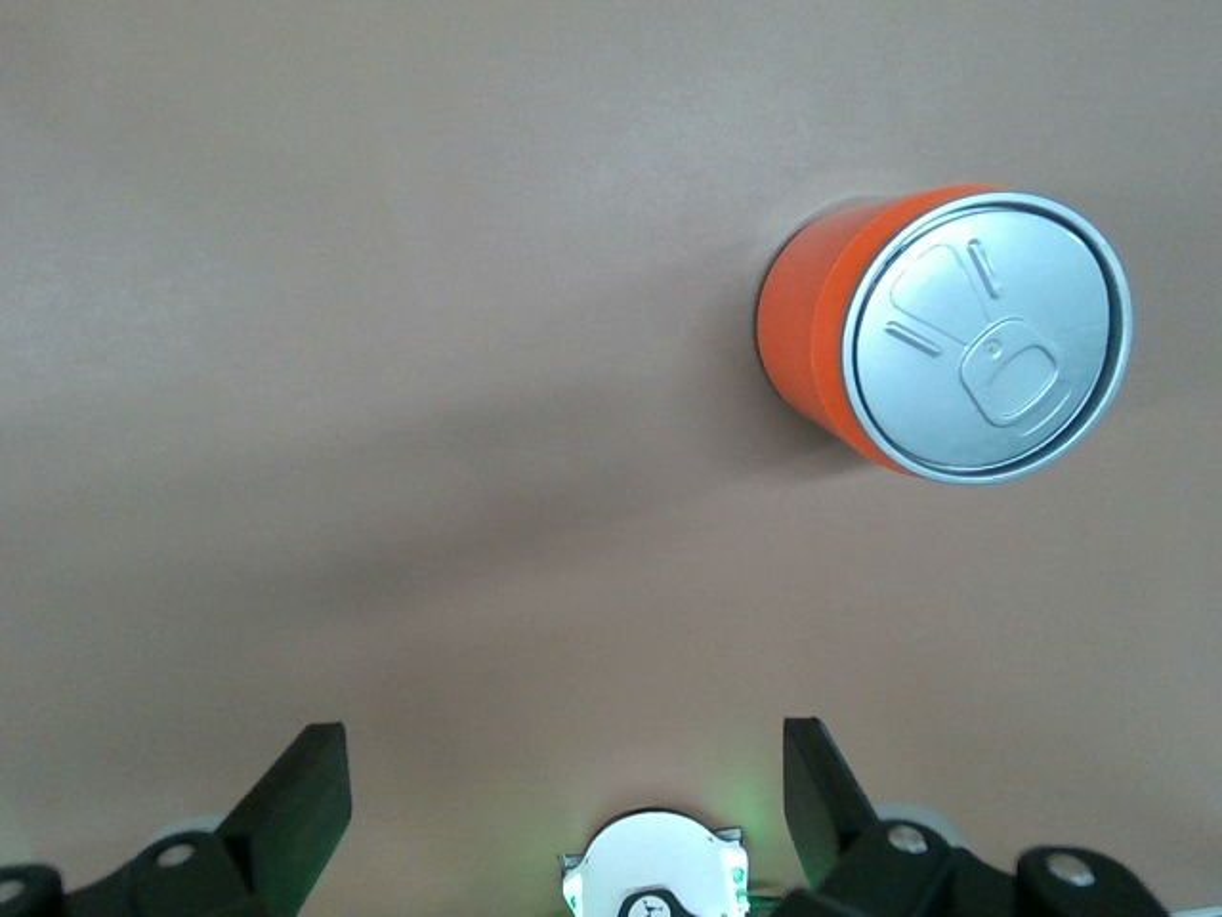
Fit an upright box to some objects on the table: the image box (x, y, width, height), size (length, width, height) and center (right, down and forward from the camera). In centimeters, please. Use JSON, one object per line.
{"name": "orange can", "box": [758, 185, 374, 298], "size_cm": [17.7, 15.9, 20.3], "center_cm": [20.5, -9.2, 51.1]}

